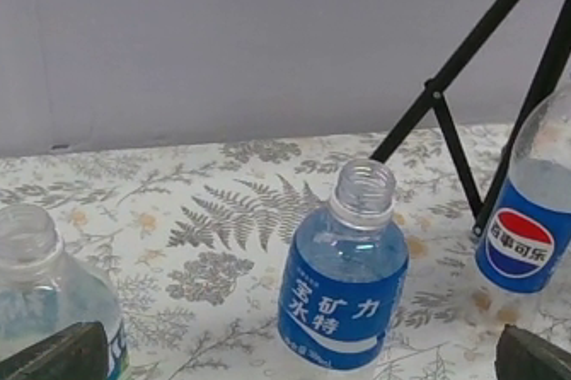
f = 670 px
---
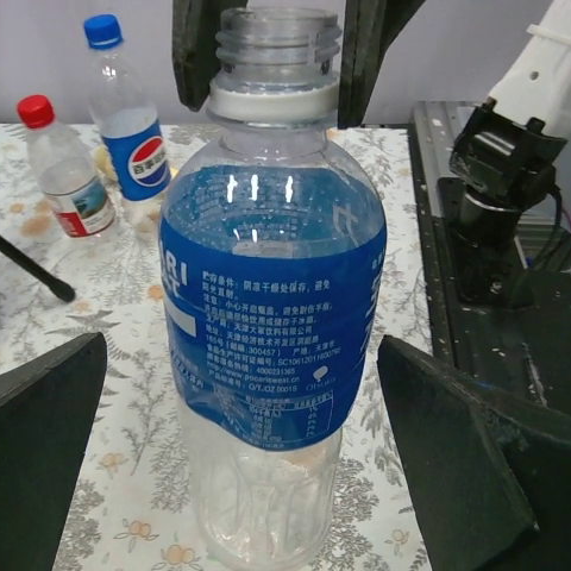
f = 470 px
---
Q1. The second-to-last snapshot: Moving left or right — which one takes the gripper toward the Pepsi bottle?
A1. Right

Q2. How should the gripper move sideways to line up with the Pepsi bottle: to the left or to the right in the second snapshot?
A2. Left

